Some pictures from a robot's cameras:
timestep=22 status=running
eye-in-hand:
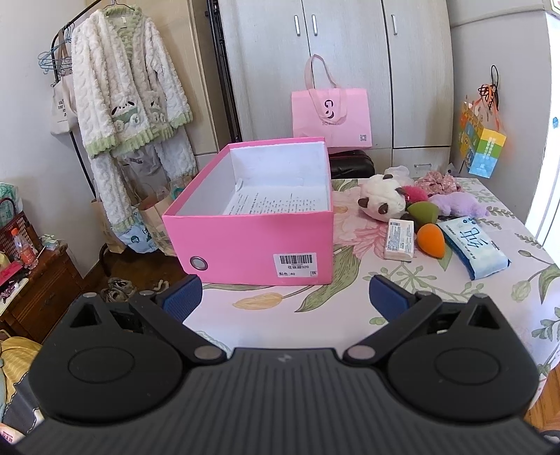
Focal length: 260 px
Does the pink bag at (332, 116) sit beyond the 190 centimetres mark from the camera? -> no
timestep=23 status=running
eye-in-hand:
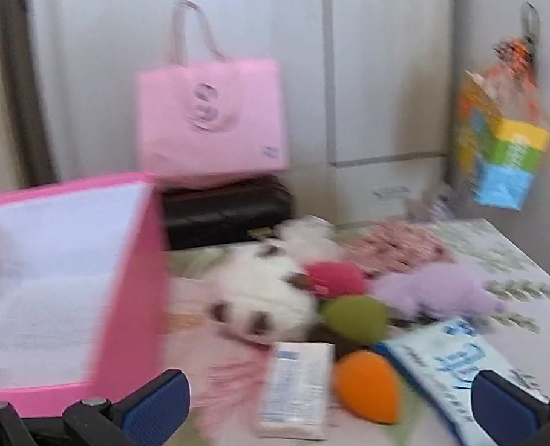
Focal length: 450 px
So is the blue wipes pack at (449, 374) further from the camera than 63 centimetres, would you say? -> no
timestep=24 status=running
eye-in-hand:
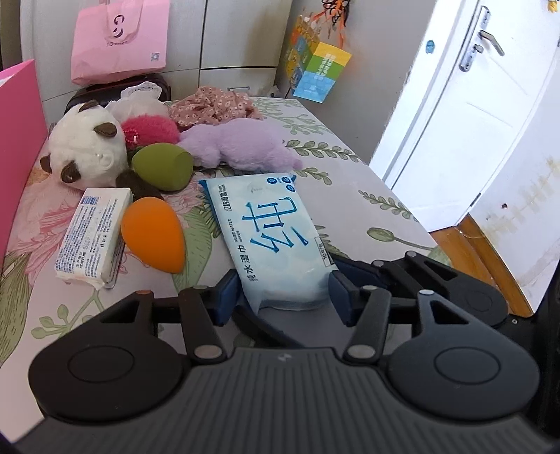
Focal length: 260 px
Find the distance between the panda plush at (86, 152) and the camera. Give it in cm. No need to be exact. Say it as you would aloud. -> fifteen centimetres
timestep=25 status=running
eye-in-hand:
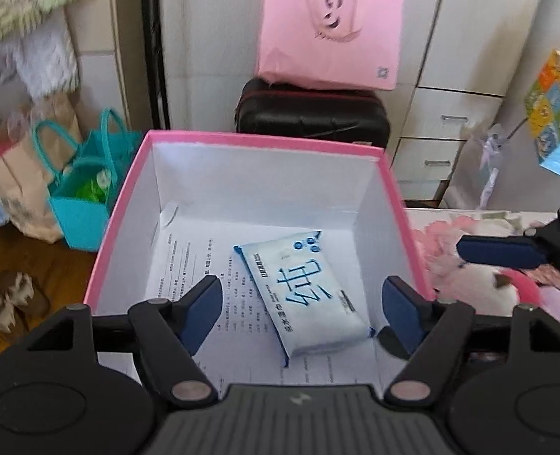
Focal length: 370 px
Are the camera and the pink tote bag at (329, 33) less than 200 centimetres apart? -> yes
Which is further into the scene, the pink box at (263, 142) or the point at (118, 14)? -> the point at (118, 14)
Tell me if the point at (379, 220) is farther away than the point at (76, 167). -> no
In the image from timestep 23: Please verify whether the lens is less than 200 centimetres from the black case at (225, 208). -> yes
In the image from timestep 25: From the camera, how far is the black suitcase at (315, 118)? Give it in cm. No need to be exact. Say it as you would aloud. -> seventy-nine centimetres
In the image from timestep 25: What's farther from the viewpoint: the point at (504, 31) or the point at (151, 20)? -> the point at (504, 31)
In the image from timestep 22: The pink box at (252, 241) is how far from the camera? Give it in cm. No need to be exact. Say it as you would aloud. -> twenty-nine centimetres
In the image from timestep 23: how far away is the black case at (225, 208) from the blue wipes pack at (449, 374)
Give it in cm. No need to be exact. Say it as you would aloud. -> seventy-one centimetres
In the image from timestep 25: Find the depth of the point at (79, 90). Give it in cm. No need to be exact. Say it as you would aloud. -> ninety-nine centimetres
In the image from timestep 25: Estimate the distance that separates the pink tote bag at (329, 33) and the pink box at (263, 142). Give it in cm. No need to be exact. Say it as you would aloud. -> fifty-six centimetres
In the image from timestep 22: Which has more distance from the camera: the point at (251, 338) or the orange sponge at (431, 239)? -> the orange sponge at (431, 239)
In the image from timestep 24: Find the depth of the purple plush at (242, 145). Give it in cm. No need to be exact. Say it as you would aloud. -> twenty-two centimetres
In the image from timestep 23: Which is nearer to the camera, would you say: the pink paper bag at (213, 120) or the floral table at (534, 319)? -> the floral table
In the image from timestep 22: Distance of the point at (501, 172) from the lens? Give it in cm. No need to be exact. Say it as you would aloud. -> seventy centimetres
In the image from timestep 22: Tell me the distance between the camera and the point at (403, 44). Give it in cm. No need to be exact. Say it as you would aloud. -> eighty-seven centimetres
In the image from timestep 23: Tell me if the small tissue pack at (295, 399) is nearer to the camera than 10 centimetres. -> no
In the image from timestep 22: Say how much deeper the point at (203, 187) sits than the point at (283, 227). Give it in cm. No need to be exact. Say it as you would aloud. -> thirteen centimetres
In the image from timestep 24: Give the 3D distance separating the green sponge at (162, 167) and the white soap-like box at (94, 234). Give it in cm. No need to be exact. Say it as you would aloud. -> eight centimetres
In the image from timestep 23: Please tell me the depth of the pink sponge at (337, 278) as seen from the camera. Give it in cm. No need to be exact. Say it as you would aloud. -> thirty-eight centimetres
